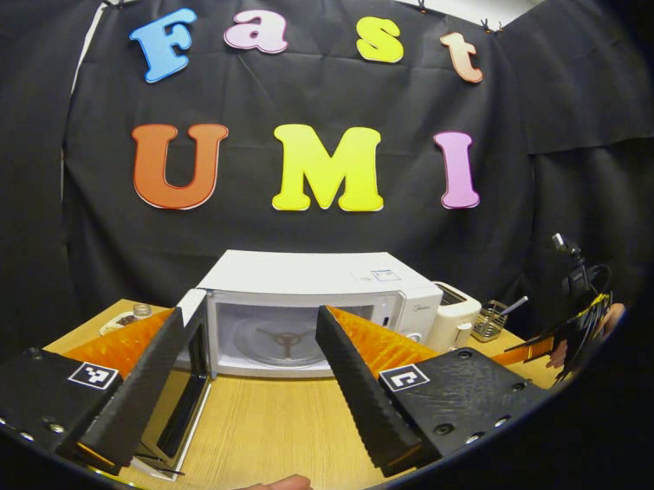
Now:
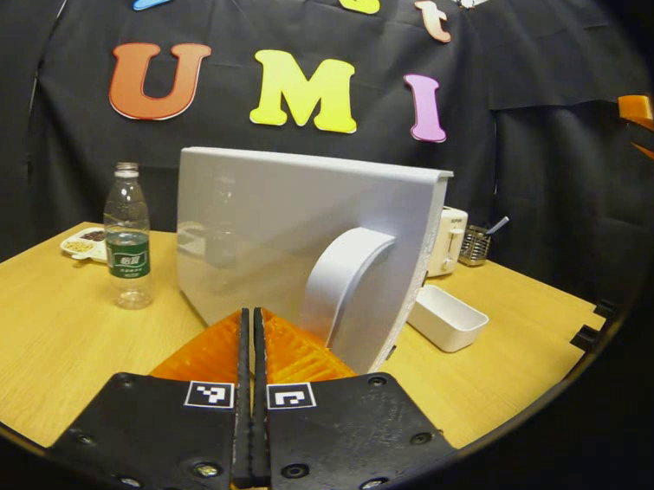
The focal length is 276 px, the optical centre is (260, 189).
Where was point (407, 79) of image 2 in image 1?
[437, 139]
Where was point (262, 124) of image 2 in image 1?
[285, 210]
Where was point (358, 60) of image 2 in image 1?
[383, 123]
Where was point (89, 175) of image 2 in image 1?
[126, 260]
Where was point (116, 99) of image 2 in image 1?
[141, 188]
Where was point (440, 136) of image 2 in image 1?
[473, 200]
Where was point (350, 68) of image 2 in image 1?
[375, 136]
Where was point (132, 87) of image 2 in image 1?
[154, 174]
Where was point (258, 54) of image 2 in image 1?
[277, 131]
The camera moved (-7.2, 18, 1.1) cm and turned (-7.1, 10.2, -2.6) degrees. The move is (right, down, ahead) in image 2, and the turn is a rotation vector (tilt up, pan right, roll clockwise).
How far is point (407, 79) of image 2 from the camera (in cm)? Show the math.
Same point in image 1: (437, 139)
Lens distortion: too large to triangulate
Estimated depth ≈ 82.2 cm
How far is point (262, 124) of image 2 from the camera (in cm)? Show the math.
Same point in image 1: (285, 210)
Lens distortion: too large to triangulate
Estimated depth ≈ 80.1 cm
